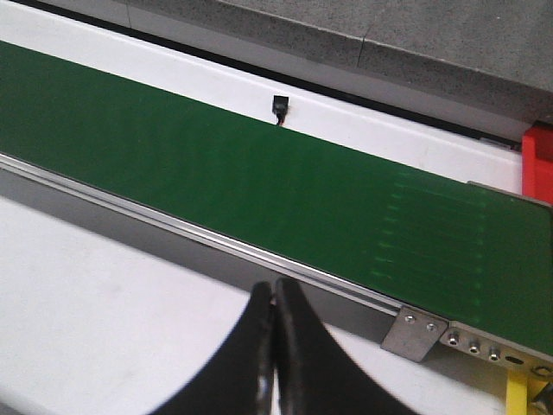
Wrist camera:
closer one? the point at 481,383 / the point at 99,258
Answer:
the point at 481,383
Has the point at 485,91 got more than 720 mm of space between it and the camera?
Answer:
no
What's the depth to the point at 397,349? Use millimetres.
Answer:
around 350 mm
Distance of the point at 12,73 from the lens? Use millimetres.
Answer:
around 469 mm
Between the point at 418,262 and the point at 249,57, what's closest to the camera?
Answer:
the point at 418,262
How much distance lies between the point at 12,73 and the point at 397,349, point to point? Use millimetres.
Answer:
around 480 mm
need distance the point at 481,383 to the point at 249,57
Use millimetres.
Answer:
around 488 mm
